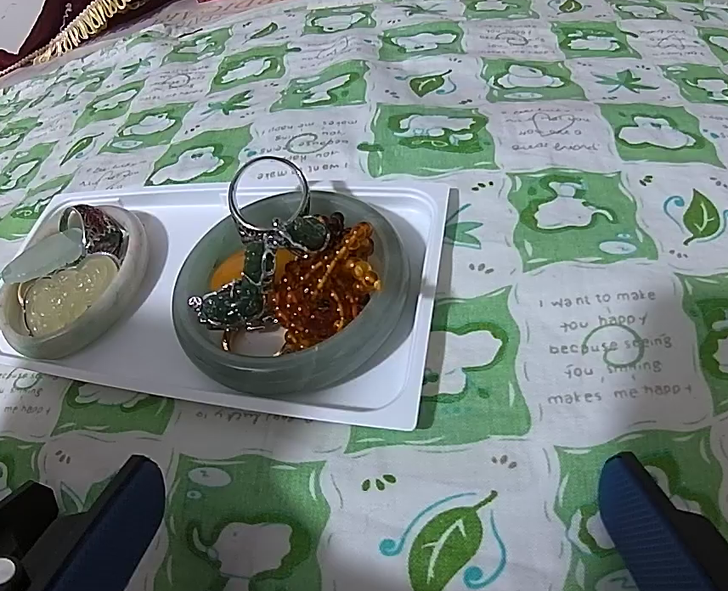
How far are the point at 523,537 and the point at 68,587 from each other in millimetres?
91

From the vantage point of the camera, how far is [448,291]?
0.15 m

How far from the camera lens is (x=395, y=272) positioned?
0.470 ft

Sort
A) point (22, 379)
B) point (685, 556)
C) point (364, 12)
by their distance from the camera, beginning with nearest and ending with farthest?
point (685, 556)
point (22, 379)
point (364, 12)

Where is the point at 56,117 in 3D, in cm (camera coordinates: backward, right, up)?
(-29.0, -20.4, 12.0)

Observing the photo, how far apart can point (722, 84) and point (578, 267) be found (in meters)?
0.16

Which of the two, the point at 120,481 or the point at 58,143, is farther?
the point at 58,143

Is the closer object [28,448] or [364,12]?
[28,448]

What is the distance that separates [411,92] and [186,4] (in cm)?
35.2

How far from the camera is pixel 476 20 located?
10.28 inches

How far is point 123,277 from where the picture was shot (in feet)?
0.55

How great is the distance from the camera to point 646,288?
5.29 inches

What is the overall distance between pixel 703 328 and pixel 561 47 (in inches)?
6.91

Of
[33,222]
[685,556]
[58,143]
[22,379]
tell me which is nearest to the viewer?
[685,556]

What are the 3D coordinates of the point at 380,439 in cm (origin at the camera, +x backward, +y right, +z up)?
(-12.3, 0.4, -3.5)

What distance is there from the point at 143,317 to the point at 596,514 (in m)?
0.14

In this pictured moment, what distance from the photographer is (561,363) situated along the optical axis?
0.414 feet

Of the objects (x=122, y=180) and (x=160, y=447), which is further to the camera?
(x=122, y=180)

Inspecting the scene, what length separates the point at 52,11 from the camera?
402 millimetres

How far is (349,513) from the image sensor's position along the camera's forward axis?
0.11 m

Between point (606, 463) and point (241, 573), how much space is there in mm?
86

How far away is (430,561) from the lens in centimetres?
10.2

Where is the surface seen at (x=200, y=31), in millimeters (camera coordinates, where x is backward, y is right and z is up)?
(-318, -114, 184)
